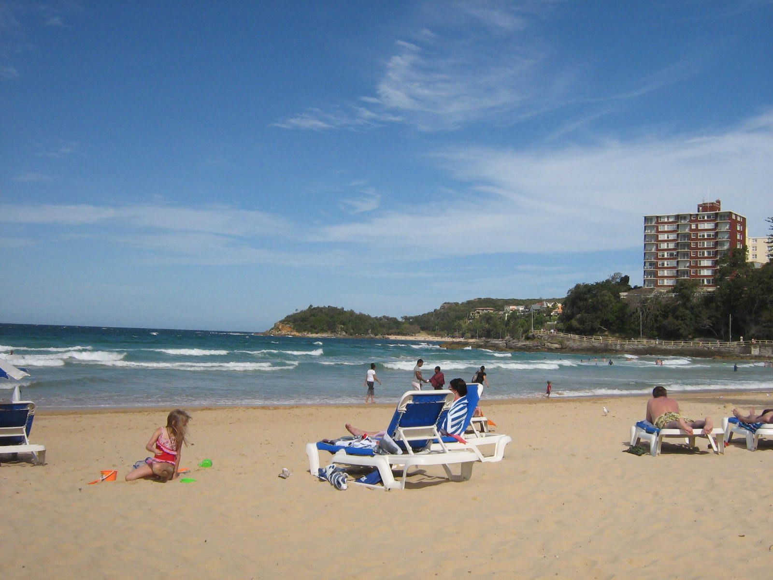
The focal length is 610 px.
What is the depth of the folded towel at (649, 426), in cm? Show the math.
Opposite edges: (637, 421), (657, 433)
True size ≈ 32.4 cm
Apparent size = sqrt((657 - 637)^2 + (433 - 421)^2) = 23 px
Distance = focal length * true size / apparent size = 610 * 32.4 / 23 = 859.3 cm
